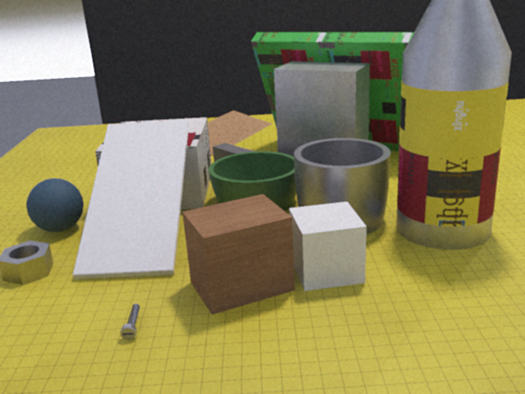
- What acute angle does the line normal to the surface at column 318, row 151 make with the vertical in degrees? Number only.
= 90
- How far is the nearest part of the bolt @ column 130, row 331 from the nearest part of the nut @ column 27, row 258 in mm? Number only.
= 72
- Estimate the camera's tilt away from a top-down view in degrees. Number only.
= 68
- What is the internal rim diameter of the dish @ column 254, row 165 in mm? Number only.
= 59
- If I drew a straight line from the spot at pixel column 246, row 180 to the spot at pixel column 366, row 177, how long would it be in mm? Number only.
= 82
